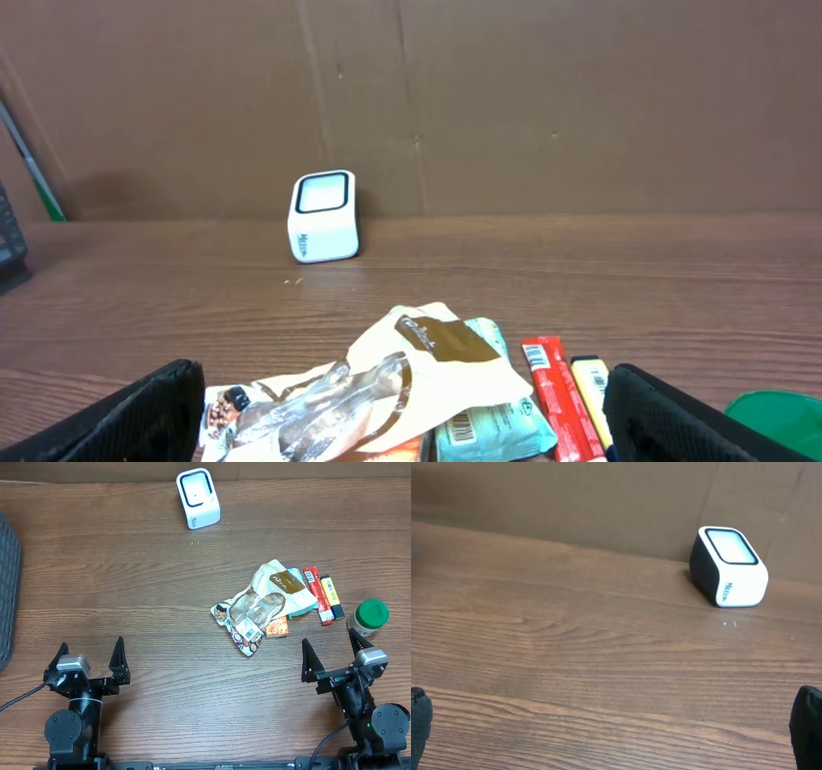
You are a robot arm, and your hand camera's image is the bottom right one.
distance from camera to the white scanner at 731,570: 48 cm.
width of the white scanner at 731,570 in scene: 12 cm.
